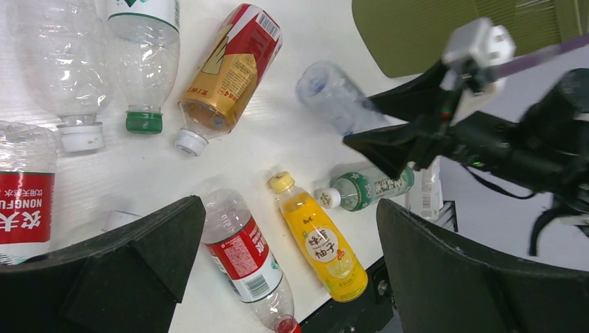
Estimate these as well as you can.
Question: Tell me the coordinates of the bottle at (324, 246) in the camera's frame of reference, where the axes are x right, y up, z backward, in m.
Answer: (0.035, -0.107, -0.420)

